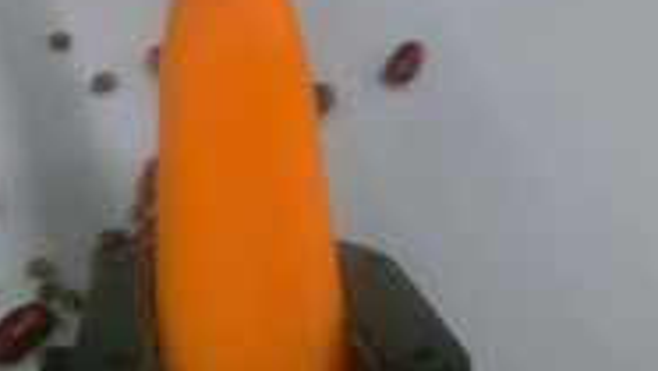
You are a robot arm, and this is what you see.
Prompt: Find the depth of pixel x=238, y=206. Measure in cm. Tell me briefly.
Response: The camera depth at pixel x=238, y=206 is 8.8 centimeters.

Prompt: Measure the straight-line distance from pixel x=652, y=316 to pixel x=493, y=132. Measure in cm. Tell me briefly.
Response: The distance of pixel x=652, y=316 from pixel x=493, y=132 is about 5.9 centimeters.

Prompt: How far away from the viewer does pixel x=652, y=316 sit in cm? Tell me briefly.
Response: Pixel x=652, y=316 is at a depth of 20.1 centimeters.

Prompt: How far from the camera would you say pixel x=242, y=164 is in cm? Tell me briefly.
Response: From the lens, pixel x=242, y=164 is about 9.0 centimeters away.

Prompt: What's nearer the camera in this picture, pixel x=493, y=132 or pixel x=260, y=174? Answer in a sentence.
Response: Comparing pixel x=493, y=132 with pixel x=260, y=174, the nearer to the camera is pixel x=260, y=174.

Prompt: Verify: pixel x=260, y=287 has smaller depth from the camera than pixel x=535, y=22. Yes or no?
Response: Yes

